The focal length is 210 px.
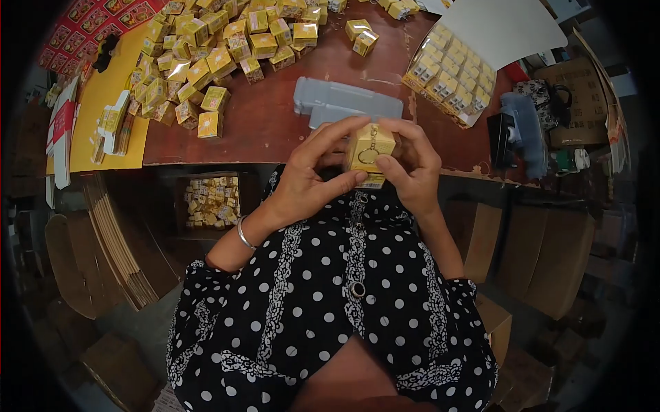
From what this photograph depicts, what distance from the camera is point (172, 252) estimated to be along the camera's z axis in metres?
0.671

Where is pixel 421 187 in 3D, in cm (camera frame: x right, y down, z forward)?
(11.2, -1.3, 24.1)

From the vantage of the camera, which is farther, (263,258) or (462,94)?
(462,94)

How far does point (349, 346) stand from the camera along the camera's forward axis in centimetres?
16.2

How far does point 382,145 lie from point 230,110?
33.8 cm

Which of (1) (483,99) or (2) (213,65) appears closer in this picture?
(2) (213,65)

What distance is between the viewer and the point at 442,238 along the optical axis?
30.3 cm

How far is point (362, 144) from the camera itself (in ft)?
0.722

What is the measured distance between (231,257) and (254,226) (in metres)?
0.082

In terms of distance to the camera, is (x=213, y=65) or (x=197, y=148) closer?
(x=213, y=65)

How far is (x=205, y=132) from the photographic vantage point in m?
0.357

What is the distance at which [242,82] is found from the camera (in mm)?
390

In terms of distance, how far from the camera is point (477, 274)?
854mm

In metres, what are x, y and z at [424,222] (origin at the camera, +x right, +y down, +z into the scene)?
(0.139, 0.035, 0.286)

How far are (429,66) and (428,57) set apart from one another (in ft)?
0.093

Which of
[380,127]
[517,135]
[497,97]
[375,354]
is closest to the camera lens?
[375,354]

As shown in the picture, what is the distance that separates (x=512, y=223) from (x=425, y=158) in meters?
1.310

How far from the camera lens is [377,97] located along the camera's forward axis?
36.4cm

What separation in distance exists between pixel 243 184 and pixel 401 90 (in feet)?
2.007

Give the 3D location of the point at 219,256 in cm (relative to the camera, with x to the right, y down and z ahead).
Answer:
(-18.4, 9.9, 31.5)

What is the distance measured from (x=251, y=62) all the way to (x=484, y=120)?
59.6cm

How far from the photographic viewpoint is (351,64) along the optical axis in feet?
1.362

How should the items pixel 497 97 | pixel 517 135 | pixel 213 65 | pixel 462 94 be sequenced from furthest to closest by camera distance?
pixel 497 97, pixel 517 135, pixel 462 94, pixel 213 65
